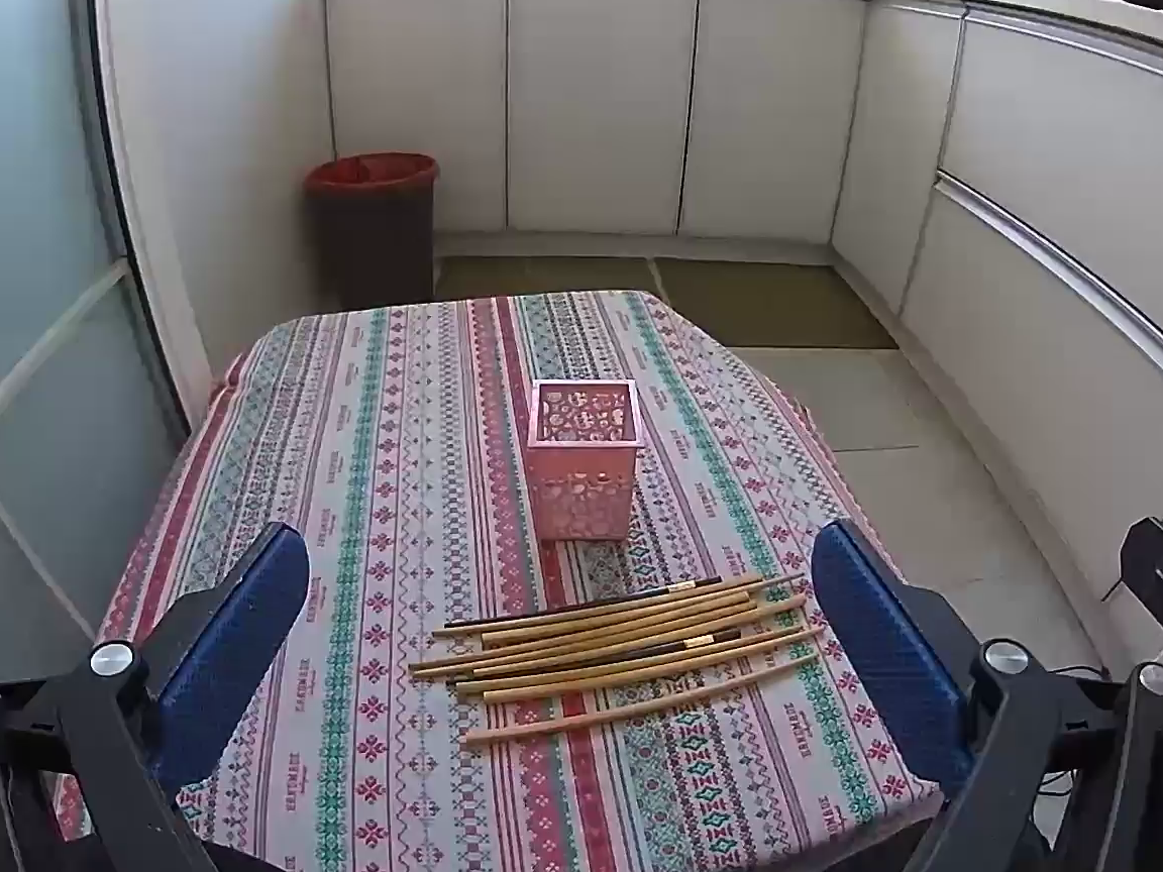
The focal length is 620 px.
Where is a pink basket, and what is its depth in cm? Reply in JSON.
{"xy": [594, 492], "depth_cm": 43.1}
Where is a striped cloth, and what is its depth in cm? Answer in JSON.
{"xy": [375, 428], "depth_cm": 56.3}
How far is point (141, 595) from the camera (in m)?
0.370
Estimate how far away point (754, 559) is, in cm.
44.2
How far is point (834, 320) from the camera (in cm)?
128.6
